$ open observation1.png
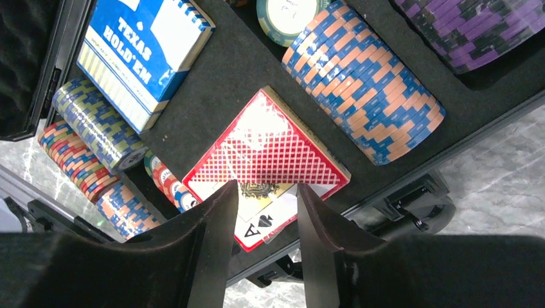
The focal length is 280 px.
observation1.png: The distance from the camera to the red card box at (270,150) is 15.0 cm.
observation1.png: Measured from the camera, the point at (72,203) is 37.7 cm away.
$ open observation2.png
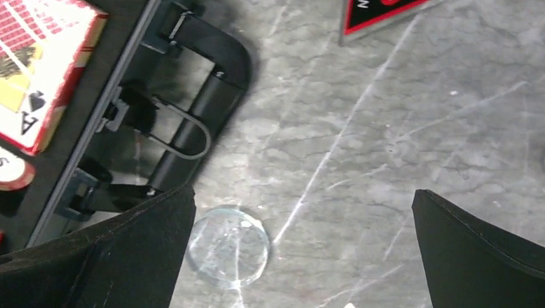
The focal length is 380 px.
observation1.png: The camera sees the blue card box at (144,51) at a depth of 15.9 cm.
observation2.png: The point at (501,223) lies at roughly 25.6 cm from the camera.
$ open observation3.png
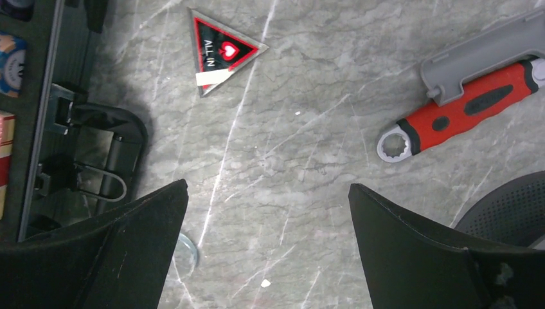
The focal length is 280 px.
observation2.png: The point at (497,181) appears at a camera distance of 24.9 cm.
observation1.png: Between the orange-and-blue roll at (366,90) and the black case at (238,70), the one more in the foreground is the orange-and-blue roll.
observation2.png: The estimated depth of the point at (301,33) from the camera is 24.4 cm.
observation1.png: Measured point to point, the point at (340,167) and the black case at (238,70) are 7.4 cm apart.
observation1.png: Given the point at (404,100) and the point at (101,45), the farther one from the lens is the point at (101,45).
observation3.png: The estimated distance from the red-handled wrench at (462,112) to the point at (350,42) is 10.8 cm.
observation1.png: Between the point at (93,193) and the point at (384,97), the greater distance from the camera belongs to the point at (93,193).
